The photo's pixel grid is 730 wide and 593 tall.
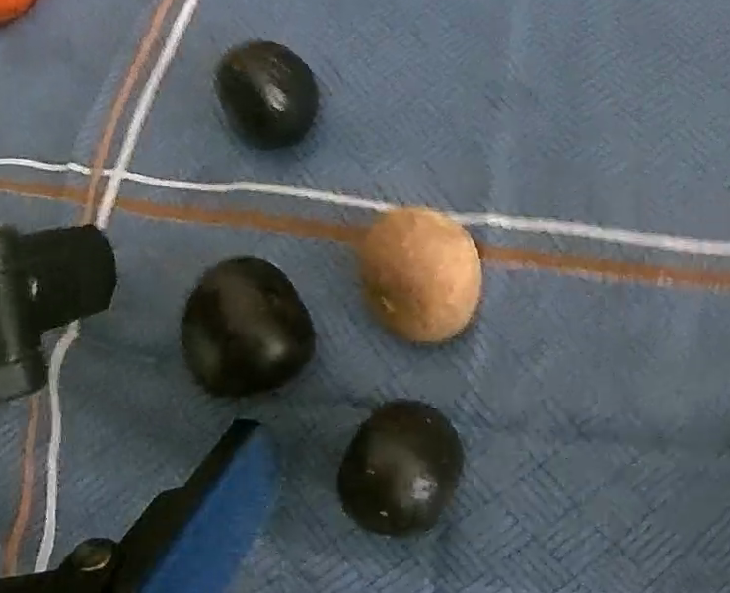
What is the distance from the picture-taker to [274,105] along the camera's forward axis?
13.1 cm

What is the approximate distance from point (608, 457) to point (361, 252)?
63 mm

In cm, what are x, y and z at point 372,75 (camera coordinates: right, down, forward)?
(0.0, -5.4, 14.4)

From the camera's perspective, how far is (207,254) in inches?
5.53

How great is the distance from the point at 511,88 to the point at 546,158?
0.068ft

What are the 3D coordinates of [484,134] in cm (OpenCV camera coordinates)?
(2.7, -3.7, 13.3)

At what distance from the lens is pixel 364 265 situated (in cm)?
11.8

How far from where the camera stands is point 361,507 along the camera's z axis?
0.341 ft

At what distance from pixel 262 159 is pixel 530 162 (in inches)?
2.52

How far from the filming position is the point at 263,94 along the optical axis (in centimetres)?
13.0

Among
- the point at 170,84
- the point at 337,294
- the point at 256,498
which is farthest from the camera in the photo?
the point at 170,84

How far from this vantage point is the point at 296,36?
153 millimetres

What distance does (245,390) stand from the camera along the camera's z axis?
0.119m

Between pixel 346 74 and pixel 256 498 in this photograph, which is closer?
pixel 256 498

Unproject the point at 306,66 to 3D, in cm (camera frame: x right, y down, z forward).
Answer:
(-1.6, -5.3, 13.6)

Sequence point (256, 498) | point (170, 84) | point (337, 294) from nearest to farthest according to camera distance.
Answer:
point (256, 498), point (337, 294), point (170, 84)

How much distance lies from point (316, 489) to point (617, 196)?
0.295 feet

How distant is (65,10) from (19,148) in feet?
0.181

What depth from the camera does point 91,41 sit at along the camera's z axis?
0.566 ft

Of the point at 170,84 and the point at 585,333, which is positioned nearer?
the point at 585,333

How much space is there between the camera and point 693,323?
4.40 inches

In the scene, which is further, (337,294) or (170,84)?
(170,84)

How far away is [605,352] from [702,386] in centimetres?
2.2
